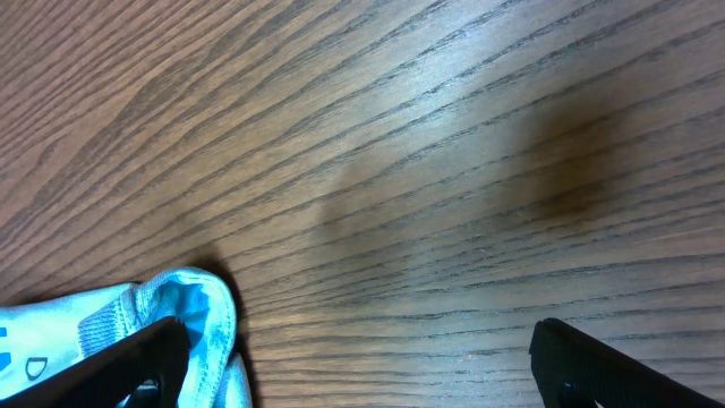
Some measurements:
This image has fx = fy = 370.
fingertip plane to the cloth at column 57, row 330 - 9.2 centimeters.
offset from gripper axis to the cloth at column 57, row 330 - 18.0 centimeters left, 8.8 centimeters down.
